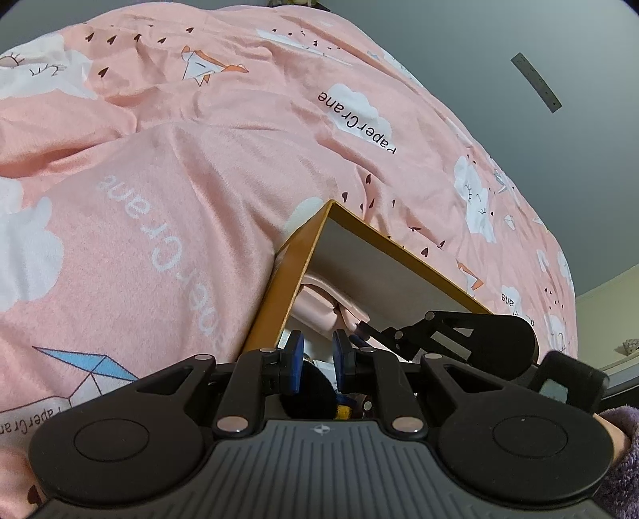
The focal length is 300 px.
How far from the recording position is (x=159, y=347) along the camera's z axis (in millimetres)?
148

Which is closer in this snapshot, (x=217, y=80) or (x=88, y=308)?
(x=88, y=308)

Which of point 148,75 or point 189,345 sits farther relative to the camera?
point 148,75

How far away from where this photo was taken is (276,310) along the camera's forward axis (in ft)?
0.592

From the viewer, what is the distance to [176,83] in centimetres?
27.4

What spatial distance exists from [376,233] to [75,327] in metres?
0.205

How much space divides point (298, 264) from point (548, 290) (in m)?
1.012

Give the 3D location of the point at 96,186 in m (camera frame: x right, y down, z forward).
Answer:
(-0.147, -0.050, 0.146)

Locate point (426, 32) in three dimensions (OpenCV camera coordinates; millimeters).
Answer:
(640, -1440, 1347)

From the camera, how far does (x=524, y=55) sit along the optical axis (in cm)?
114.9

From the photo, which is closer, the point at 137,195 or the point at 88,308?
the point at 88,308

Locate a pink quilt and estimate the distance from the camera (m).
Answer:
(168,208), 0.174 m

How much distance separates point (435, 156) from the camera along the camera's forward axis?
0.583 m

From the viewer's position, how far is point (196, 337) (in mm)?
179

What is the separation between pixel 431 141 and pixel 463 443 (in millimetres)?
646

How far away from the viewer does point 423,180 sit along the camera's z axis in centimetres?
50.2

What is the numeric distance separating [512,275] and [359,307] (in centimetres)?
57.1

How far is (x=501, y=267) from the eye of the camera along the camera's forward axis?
64.0 cm
